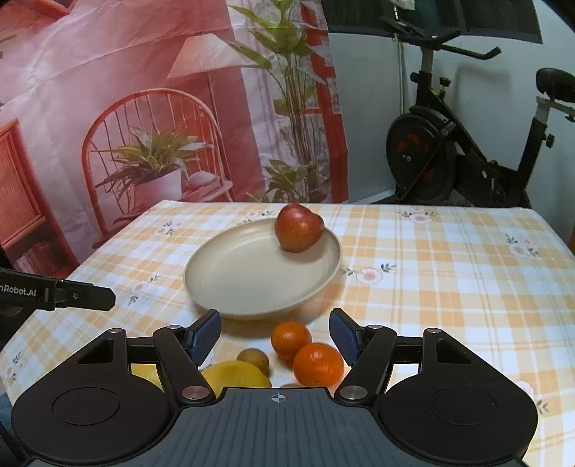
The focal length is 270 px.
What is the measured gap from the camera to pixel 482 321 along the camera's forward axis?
203mm

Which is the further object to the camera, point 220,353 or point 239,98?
point 239,98

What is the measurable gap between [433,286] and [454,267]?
0.048 m

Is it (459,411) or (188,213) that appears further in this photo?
(188,213)

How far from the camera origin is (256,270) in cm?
34.6

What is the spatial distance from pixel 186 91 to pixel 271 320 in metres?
0.663

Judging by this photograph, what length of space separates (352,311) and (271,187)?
704 millimetres

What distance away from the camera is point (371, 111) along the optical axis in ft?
4.192

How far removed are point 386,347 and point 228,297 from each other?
0.250 m

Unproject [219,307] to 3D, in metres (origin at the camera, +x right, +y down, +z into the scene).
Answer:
(-0.064, 0.064, 0.298)

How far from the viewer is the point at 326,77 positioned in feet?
2.690

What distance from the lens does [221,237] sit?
1.290 ft

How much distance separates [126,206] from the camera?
661 mm

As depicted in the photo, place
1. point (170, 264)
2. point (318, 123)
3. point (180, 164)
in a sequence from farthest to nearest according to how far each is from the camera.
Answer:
1. point (318, 123)
2. point (180, 164)
3. point (170, 264)

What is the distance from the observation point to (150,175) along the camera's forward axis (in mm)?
665

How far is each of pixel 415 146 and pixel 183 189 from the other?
1076 mm

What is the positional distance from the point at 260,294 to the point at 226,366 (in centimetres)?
13.1

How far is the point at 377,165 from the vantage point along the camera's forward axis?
145.0 centimetres

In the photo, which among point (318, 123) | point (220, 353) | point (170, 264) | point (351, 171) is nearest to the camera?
point (220, 353)

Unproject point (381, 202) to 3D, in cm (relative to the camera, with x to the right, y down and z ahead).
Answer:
(58.2, -26.7, 137.3)

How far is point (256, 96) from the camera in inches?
28.79

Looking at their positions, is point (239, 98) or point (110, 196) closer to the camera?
point (110, 196)

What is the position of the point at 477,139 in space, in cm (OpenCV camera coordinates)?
(102.3, -56.6, 98.7)
